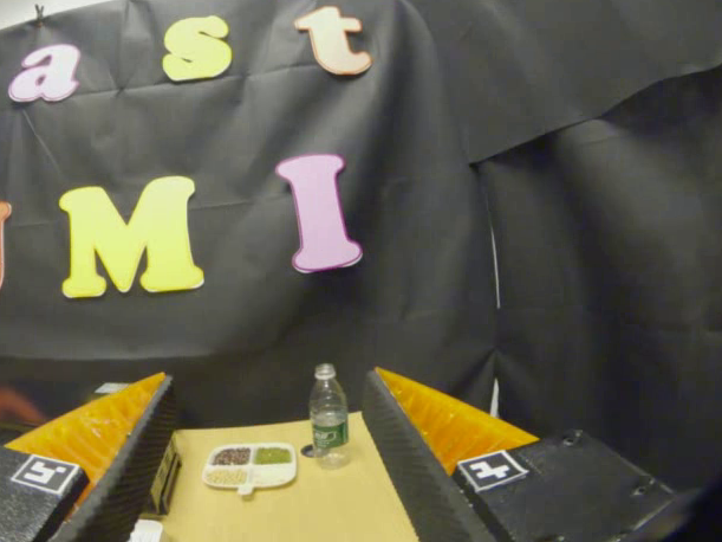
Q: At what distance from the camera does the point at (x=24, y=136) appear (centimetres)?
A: 63.3
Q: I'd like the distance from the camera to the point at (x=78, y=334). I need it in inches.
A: 27.7
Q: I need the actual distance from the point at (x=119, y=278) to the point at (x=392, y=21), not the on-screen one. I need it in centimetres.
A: 115.8
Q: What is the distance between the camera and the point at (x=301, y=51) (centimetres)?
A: 89.9
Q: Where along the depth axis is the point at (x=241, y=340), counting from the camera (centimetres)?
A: 85.4
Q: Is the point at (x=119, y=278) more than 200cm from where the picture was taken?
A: No
